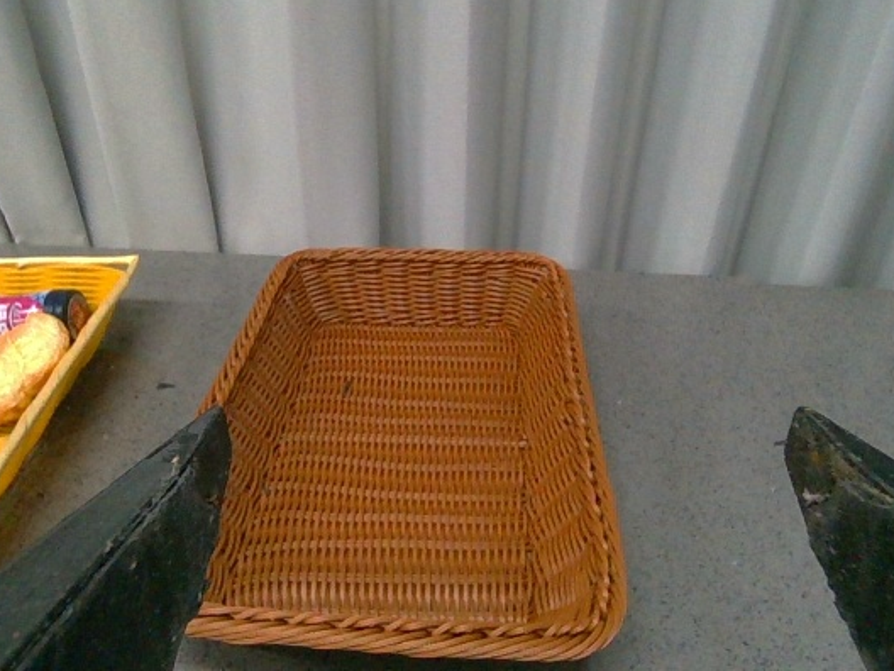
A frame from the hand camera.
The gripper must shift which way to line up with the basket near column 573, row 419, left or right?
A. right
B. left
A
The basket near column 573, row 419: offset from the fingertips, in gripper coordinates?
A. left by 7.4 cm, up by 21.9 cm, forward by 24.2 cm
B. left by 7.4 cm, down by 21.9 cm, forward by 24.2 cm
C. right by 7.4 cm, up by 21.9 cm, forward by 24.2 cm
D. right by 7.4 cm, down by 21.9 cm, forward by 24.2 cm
D
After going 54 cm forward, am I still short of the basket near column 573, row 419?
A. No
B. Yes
A
